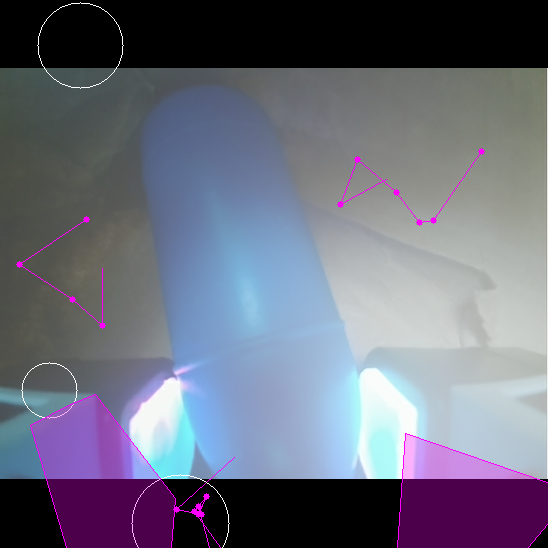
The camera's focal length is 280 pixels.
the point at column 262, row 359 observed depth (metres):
0.062
